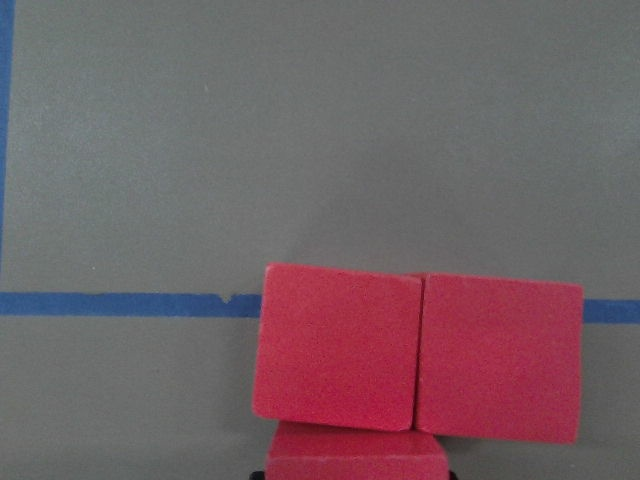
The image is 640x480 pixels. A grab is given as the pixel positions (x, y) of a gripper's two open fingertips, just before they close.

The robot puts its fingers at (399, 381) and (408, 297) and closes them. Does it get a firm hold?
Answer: No

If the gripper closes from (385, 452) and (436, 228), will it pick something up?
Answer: Yes

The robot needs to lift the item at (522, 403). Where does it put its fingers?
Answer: [[398, 438], [409, 243]]

